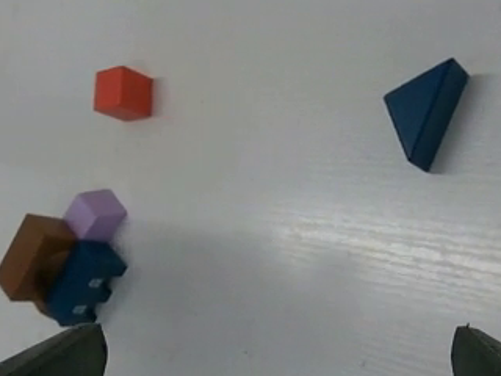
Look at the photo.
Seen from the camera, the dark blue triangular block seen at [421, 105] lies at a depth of 31 cm.
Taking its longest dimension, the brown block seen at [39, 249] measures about 7 cm.
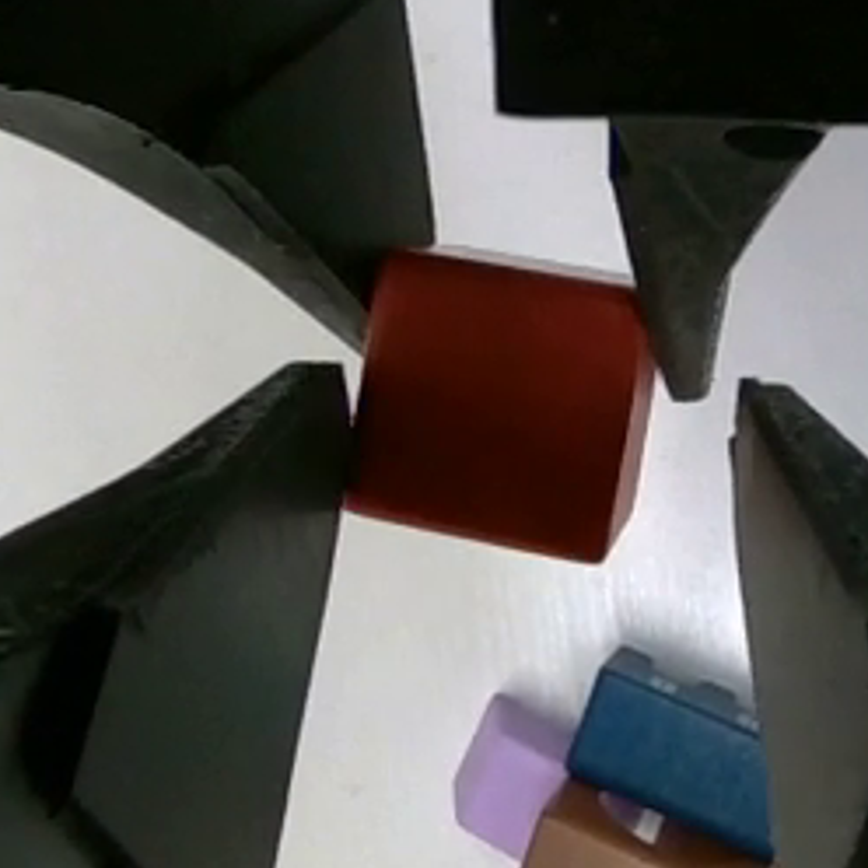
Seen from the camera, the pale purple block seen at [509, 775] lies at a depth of 37 cm.
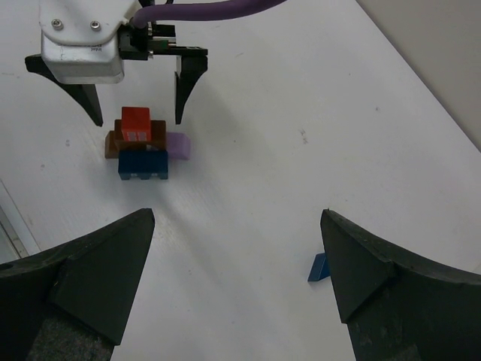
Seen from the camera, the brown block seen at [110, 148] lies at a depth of 37 cm.
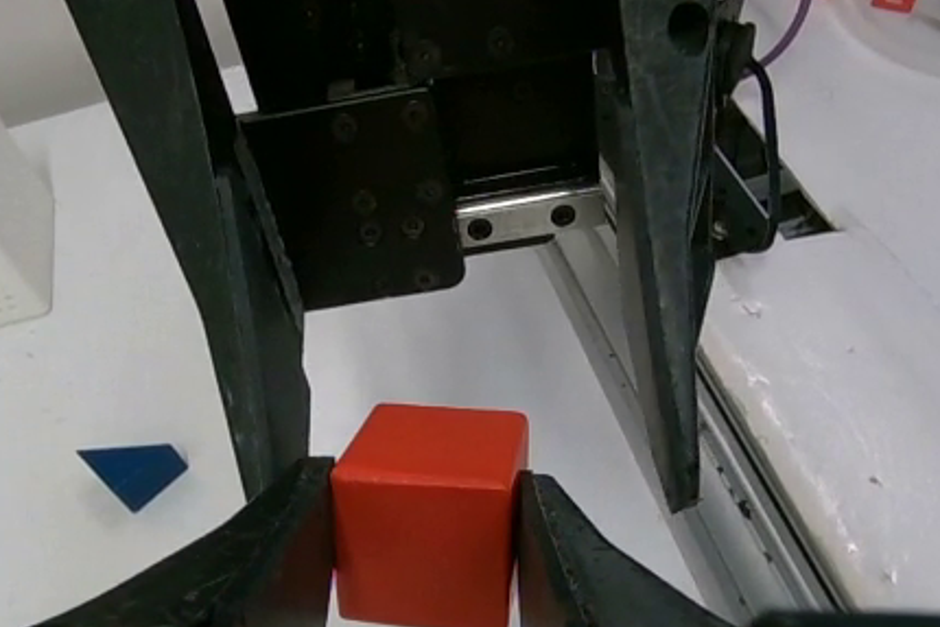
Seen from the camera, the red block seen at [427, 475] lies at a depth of 14 cm.
